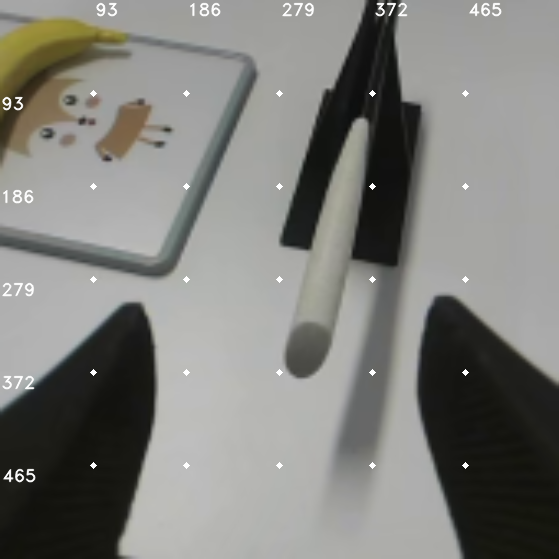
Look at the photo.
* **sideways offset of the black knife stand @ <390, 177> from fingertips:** 3 in to the right
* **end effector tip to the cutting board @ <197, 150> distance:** 14 in
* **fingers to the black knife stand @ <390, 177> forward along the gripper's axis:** 12 in
